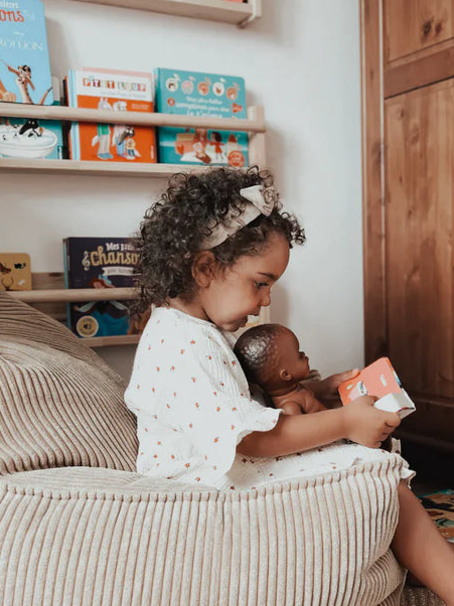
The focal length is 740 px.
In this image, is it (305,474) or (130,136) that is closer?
(305,474)

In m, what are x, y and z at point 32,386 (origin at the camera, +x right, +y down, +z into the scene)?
(-0.30, 0.13, 1.14)

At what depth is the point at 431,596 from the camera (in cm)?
122

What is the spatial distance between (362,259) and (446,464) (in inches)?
25.7

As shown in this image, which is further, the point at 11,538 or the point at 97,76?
the point at 97,76

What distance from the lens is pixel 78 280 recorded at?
1748mm

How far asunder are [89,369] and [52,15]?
3.14 feet

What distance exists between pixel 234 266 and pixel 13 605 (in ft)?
1.96

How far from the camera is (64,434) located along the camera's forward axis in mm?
1135

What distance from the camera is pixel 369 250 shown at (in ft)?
6.85

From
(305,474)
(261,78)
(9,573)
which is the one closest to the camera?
(9,573)

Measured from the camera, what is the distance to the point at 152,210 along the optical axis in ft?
4.45

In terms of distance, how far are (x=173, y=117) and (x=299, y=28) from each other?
0.55 meters

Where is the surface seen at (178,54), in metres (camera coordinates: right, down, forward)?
(-0.12, -0.64, 1.95)

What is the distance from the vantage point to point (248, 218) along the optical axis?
123cm

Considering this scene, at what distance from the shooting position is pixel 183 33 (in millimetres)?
1951

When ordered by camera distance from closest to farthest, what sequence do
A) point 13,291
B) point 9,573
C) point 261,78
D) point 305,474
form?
point 9,573 → point 305,474 → point 13,291 → point 261,78

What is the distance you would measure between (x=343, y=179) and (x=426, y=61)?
44cm

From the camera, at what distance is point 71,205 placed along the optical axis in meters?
1.82

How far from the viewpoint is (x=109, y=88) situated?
1785 millimetres

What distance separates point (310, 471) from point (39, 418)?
43cm

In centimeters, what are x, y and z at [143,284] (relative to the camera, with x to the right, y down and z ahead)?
(-15, -3, 130)

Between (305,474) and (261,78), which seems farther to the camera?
(261,78)
